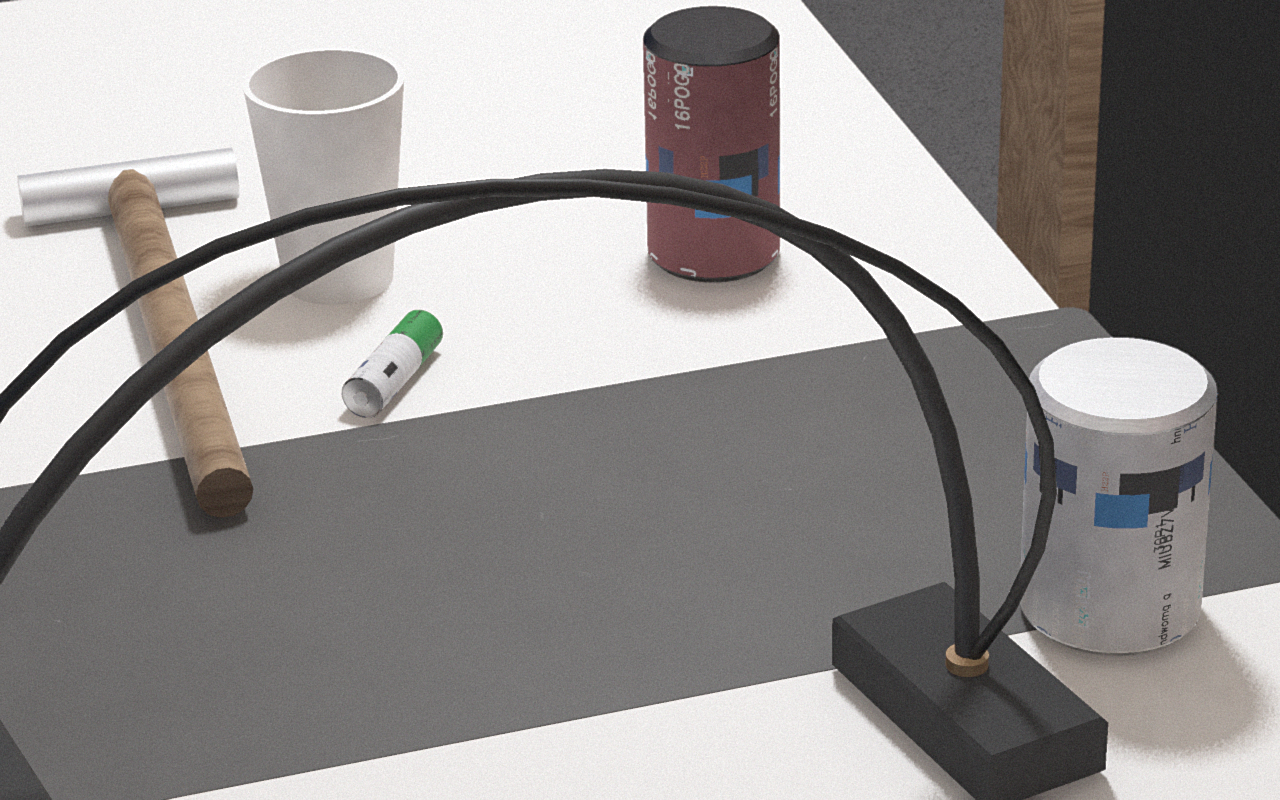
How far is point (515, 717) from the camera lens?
4.287 ft

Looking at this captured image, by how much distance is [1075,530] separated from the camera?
4.291 ft

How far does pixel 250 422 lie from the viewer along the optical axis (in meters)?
1.52

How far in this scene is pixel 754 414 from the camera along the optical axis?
1511 millimetres

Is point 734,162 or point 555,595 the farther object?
point 734,162

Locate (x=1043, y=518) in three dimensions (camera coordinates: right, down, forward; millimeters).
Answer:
(149, 44, 1224)

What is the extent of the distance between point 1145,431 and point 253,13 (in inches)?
32.00

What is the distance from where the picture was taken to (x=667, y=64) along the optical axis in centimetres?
157.3

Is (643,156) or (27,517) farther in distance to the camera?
(643,156)

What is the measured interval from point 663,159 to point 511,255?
0.10 m

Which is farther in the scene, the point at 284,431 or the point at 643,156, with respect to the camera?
the point at 643,156

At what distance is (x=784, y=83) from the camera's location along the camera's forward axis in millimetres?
1831

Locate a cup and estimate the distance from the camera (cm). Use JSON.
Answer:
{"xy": [328, 153], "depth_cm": 156.5}

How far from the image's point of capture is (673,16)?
1605 mm

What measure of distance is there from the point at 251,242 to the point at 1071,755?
40.8cm

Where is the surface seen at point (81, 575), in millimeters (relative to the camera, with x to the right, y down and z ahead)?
(-237, 74, 1404)

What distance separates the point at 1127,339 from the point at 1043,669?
14.5 centimetres

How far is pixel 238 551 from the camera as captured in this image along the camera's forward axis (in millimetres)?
1418
